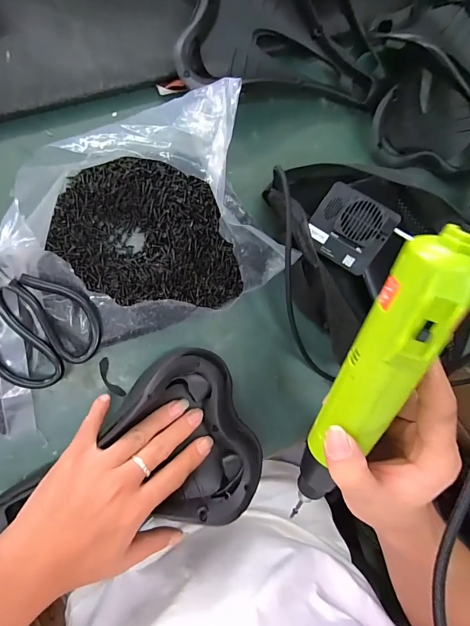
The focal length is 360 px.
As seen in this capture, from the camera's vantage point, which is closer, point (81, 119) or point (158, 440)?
point (158, 440)

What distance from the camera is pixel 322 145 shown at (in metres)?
0.428

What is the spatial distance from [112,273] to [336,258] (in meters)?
0.237

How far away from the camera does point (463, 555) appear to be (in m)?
0.348

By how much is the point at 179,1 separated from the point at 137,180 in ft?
0.637

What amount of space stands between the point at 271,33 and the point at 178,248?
26.0 cm

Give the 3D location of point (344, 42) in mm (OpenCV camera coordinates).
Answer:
(125, -317, 433)

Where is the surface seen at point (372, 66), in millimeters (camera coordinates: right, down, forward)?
(161, -291, 440)

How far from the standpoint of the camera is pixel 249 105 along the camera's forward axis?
42.3 cm

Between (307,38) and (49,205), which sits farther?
(307,38)

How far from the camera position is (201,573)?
35.5 centimetres

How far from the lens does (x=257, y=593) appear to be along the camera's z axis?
0.334 meters

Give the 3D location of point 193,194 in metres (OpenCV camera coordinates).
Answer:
(-0.046, -0.127, 0.382)

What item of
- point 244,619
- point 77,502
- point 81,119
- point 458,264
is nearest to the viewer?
point 458,264

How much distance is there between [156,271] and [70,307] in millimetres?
92

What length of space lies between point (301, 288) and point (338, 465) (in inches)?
8.15

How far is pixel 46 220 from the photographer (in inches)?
13.41

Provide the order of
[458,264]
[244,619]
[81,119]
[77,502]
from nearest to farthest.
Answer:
[458,264], [77,502], [244,619], [81,119]

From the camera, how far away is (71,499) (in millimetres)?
278

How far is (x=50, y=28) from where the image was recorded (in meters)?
0.355

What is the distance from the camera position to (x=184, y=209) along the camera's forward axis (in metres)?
0.377

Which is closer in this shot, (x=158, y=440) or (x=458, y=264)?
(x=458, y=264)

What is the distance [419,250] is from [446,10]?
449mm
